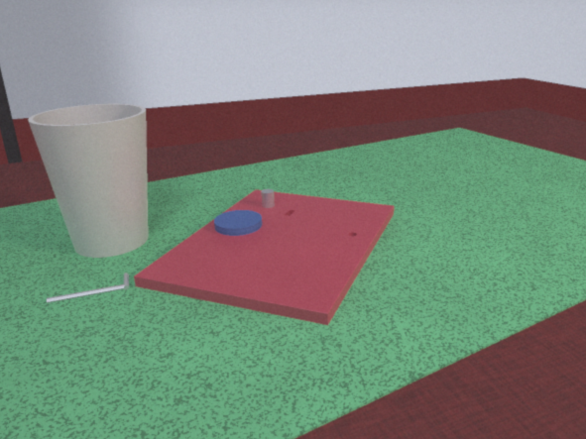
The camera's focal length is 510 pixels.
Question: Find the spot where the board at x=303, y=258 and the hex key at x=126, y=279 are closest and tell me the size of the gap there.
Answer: Roughly 4 millimetres.

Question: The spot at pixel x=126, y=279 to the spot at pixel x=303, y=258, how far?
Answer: Roughly 132 millimetres.

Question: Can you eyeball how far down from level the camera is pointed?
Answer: Roughly 23 deg.

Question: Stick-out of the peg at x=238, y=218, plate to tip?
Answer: Roughly 7 millimetres.

